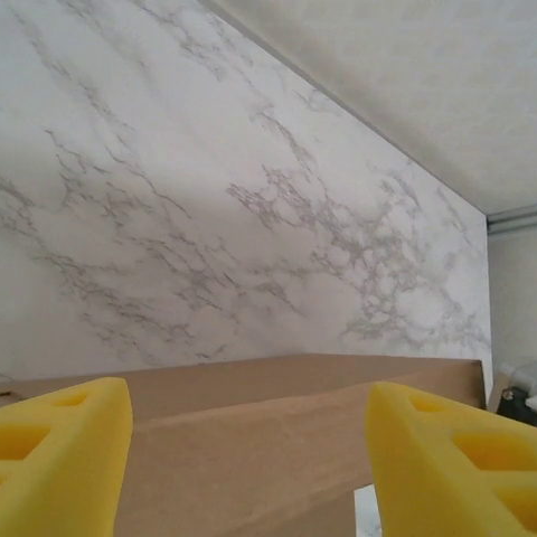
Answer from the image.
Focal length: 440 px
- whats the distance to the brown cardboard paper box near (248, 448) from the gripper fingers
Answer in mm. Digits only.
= 78
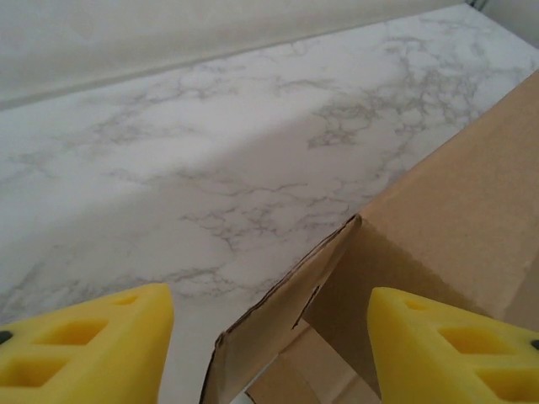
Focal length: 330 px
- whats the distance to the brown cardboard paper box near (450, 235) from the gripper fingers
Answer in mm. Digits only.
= 63
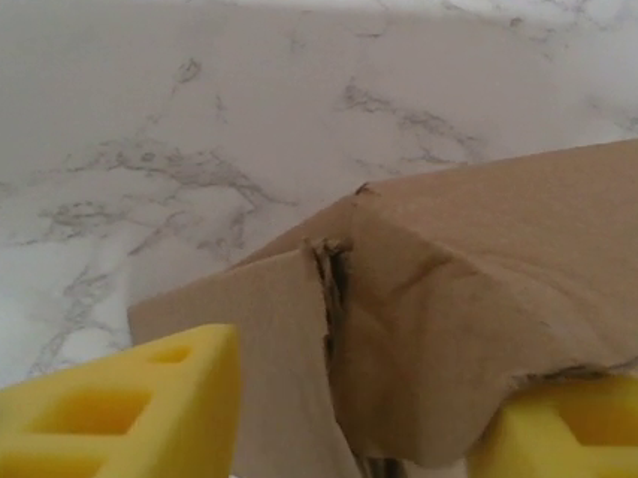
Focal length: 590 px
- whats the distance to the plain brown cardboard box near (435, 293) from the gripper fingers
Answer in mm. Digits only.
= 20
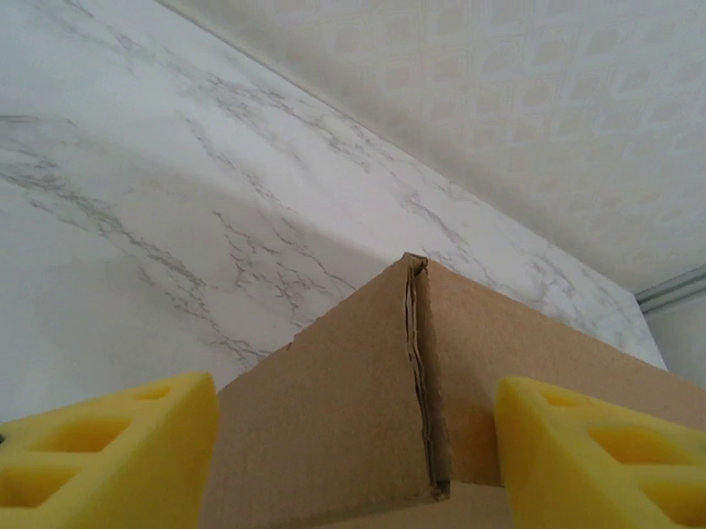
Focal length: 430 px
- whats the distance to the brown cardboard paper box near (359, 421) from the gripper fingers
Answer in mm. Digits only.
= 9
